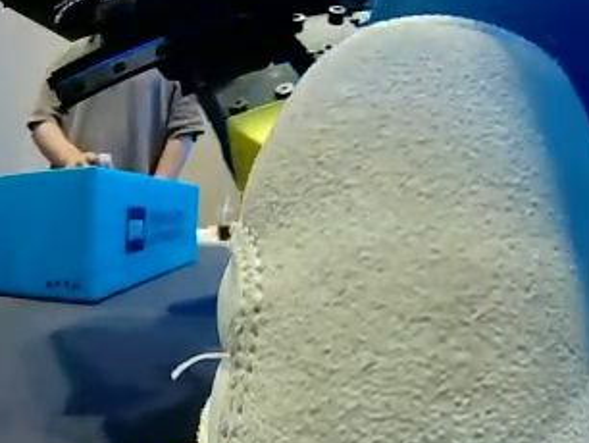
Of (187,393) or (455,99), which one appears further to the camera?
(187,393)

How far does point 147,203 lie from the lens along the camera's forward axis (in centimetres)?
52.3

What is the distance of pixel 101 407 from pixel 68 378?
1.97 inches

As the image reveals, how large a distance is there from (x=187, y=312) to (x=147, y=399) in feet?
0.625

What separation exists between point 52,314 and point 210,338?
0.582ft

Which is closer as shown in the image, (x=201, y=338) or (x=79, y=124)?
(x=201, y=338)

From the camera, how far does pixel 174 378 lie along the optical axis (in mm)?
230

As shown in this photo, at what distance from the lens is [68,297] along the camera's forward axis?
394mm

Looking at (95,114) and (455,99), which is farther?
(95,114)

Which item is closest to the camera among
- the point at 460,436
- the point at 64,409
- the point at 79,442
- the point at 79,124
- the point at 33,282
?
the point at 460,436

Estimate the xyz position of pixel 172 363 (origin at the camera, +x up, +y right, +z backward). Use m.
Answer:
(-0.090, -0.085, -0.254)

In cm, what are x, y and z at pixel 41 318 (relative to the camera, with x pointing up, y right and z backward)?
(-7.8, -24.9, -33.1)

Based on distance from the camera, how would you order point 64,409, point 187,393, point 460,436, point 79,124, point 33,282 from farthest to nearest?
point 79,124, point 33,282, point 187,393, point 64,409, point 460,436

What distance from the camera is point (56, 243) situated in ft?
1.292

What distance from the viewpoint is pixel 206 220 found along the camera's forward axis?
8.471 ft

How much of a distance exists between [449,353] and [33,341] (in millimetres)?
331

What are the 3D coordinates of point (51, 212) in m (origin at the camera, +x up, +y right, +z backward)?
(0.021, -0.271, -0.393)

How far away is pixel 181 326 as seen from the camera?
339 millimetres

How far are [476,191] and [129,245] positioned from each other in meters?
0.490

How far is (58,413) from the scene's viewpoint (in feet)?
0.561

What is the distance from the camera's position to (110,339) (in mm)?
292

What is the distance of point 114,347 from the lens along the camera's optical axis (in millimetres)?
276

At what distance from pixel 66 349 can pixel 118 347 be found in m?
0.043
